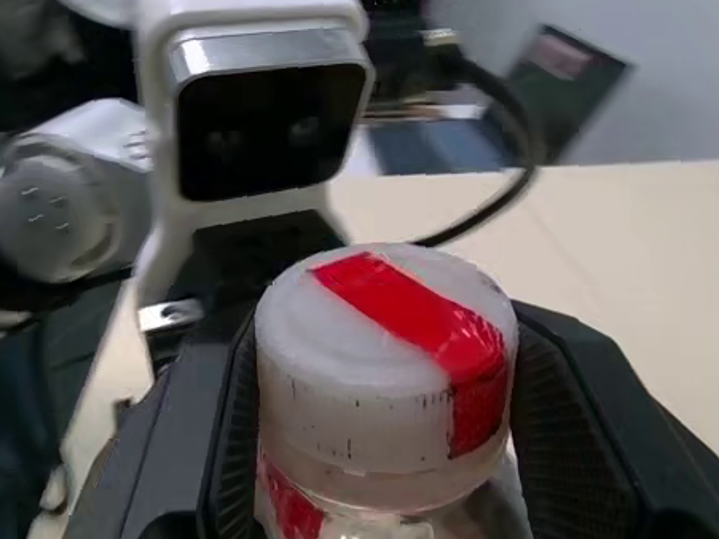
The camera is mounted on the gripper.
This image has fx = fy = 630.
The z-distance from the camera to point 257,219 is 15 cm.
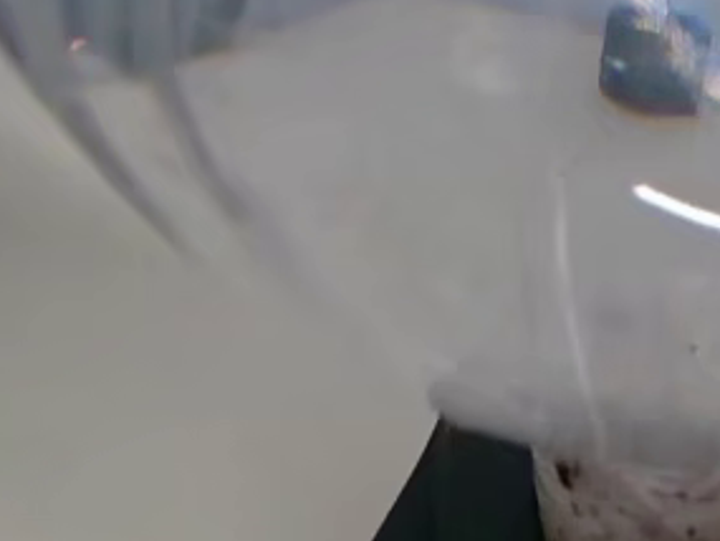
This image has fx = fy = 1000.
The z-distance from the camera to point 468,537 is 7 cm.
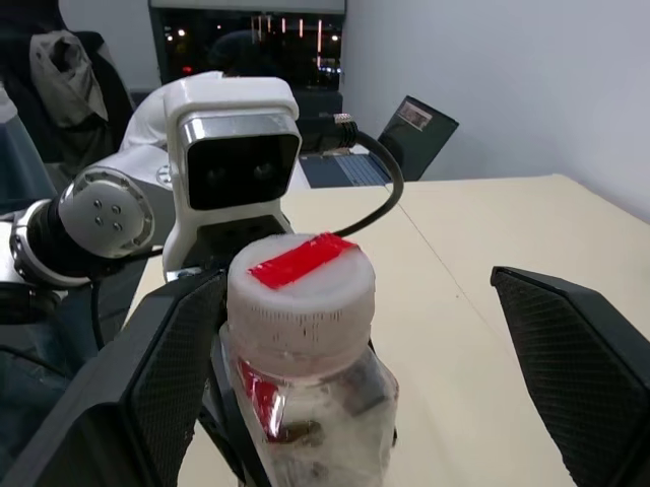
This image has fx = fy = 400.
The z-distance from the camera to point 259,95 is 13 cm.
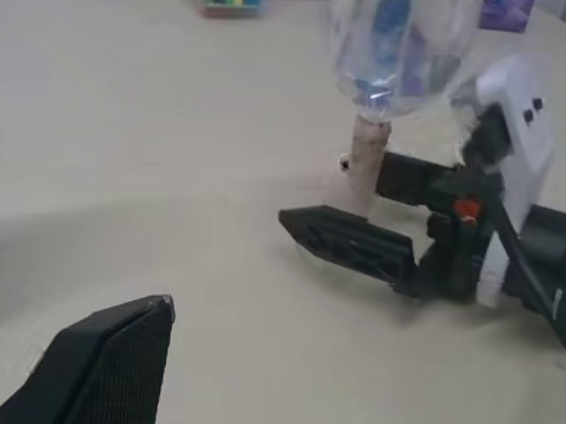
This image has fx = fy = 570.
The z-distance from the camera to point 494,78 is 24 cm.
